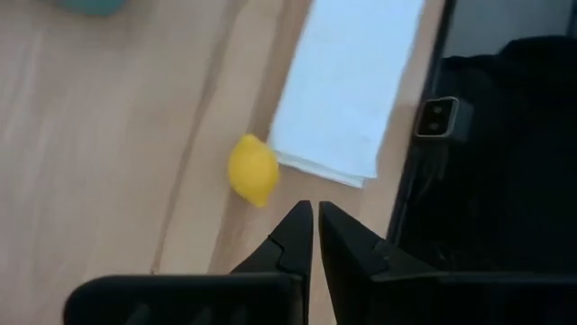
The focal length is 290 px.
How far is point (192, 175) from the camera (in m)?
0.251
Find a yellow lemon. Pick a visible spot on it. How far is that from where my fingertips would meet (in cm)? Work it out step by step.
Where the fingertips would meet: at (318, 216), depth ~ 11.0 cm
Yellow lemon: at (253, 165), depth ~ 23.4 cm
Ahead = object depth - fingertip depth = 23.4 - 11.0 = 12.4 cm
Right of the fingertips ~ -4.0 cm
Down from the fingertips ~ -1.9 cm
Distance = sqrt(ahead**2 + right**2 + down**2) = sqrt(12.4**2 + (-4.0)**2 + (-1.9)**2) = 13.2 cm
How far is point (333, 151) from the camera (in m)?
0.287
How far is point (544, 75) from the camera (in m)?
0.599
